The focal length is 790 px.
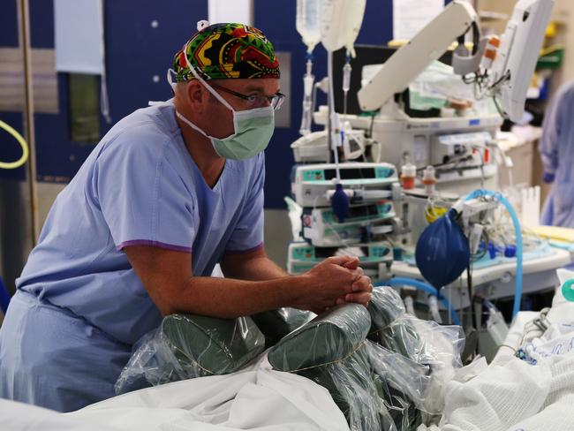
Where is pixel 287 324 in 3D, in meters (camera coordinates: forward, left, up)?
(1.86, 0.00, -0.26)

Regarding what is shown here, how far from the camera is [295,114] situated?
169 inches

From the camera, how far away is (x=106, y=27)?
173 inches

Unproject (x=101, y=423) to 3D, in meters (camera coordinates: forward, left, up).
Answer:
(1.33, 0.31, -0.35)

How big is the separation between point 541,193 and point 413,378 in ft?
17.5

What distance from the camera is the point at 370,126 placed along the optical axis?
3.16 metres

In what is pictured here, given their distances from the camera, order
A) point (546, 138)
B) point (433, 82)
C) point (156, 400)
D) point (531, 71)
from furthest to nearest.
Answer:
point (546, 138) > point (433, 82) > point (531, 71) > point (156, 400)

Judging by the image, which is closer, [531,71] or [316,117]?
[531,71]

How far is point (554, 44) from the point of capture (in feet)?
20.6

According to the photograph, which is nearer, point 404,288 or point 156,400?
point 156,400

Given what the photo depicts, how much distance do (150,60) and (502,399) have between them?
3301 mm

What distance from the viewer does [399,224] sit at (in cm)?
295

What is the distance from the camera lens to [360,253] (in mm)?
2869

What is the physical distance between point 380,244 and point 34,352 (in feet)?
4.78

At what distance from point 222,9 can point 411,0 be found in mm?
1017

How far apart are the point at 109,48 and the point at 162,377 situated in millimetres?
3153

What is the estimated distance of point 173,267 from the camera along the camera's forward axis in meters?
1.65

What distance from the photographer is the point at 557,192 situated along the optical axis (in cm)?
437

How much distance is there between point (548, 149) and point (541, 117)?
197 cm

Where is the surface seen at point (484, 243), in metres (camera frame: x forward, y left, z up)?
(2.87, -0.72, -0.10)

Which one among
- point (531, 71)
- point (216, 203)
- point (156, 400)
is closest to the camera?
point (156, 400)

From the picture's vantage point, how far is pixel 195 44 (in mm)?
1774

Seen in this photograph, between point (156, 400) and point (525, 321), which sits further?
point (525, 321)
